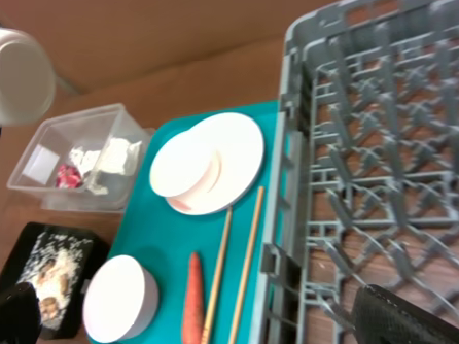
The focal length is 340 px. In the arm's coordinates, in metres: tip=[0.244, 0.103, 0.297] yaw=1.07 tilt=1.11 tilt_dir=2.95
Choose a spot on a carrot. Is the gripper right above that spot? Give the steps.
Carrot: pixel (193, 305)
Where the gripper would land: below the image
Gap right in the image ~ -0.185 m
Gap up in the image ~ 0.080 m
Image right, in the arm's axes = (cos(yaw), sin(yaw)) = (cos(1.07), sin(1.07)) = (0.480, 0.877)
Image up, in the arm's axes = (-sin(yaw), cos(yaw)) = (-0.877, 0.480)
Move = gap right * image right + gap up * image up = -0.185 * (0.480, 0.877) + 0.080 * (-0.877, 0.480) = (-0.159, -0.124) m
Target = tip + move = (0.244, 0.103) + (-0.159, -0.124) = (0.085, -0.021) m
Length of the move = sqrt((-0.159)**2 + (-0.124)**2) = 0.202 m
Lined up (within 0.02 m)? 0.202 >= 0.02, so no
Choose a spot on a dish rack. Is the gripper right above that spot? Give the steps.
Dish rack: pixel (397, 210)
Where the gripper would land: below the image
Gap right in the image ~ 0.065 m
Gap up in the image ~ 0.129 m
Image right, in the arm's axes = (cos(yaw), sin(yaw)) = (cos(1.07), sin(1.07)) = (0.480, 0.877)
Image up, in the arm's axes = (-sin(yaw), cos(yaw)) = (-0.877, 0.480)
Move = gap right * image right + gap up * image up = 0.065 * (0.480, 0.877) + 0.129 * (-0.877, 0.480) = (-0.082, 0.119) m
Target = tip + move = (0.244, 0.103) + (-0.082, 0.119) = (0.162, 0.222) m
Length of the move = sqrt((-0.082)**2 + 0.119**2) = 0.145 m
Lined up (within 0.02 m)? 0.145 >= 0.02, so no
